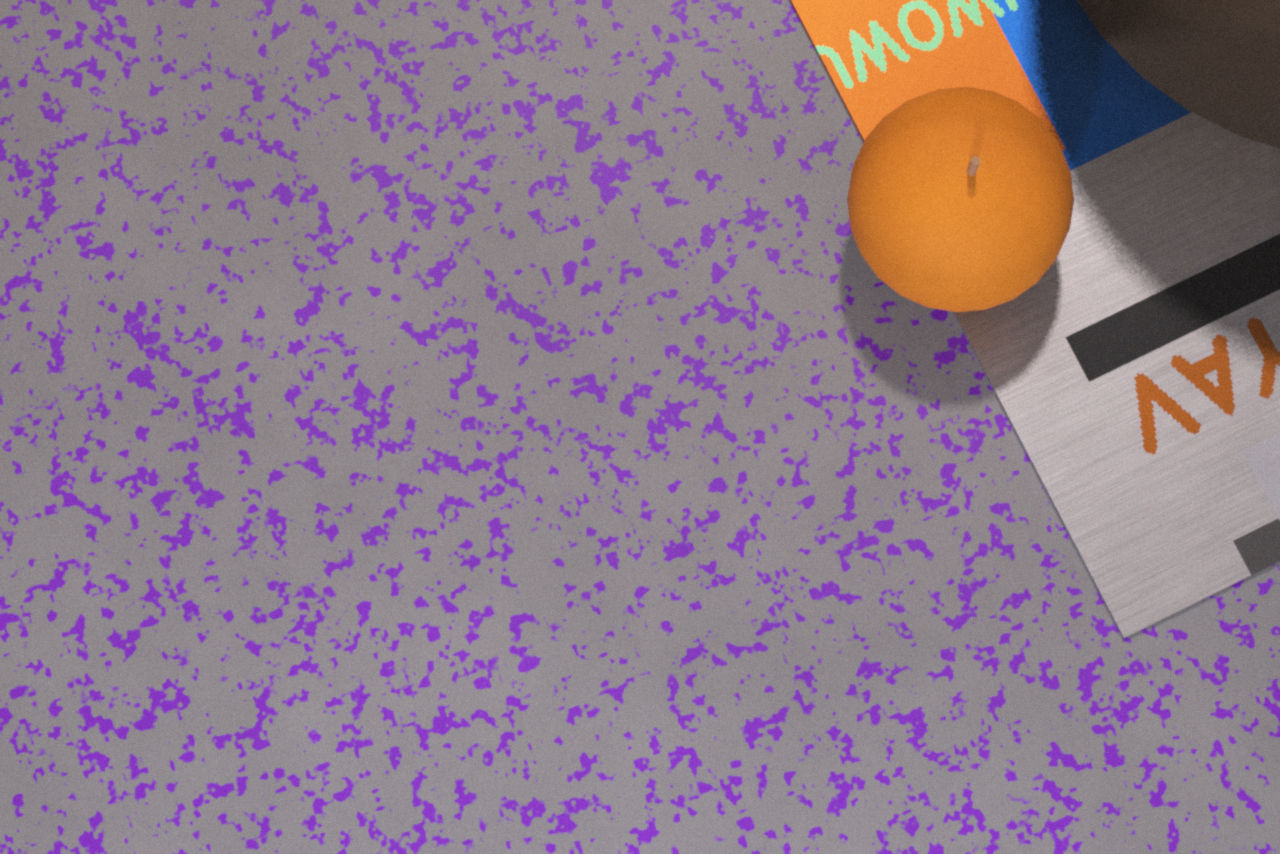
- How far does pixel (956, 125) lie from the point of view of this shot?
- It's about 0.781 meters away.
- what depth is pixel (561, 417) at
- Close to 0.825 meters.
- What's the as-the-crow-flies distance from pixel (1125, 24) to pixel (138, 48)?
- roughly 0.285 meters
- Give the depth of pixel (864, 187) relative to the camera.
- Close to 0.791 meters.
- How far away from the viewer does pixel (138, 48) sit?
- It's 0.846 meters away.
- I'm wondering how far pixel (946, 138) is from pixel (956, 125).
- Approximately 0.005 meters.
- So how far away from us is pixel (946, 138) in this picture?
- Close to 0.780 meters.
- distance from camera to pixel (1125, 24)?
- Depth: 0.820 meters.
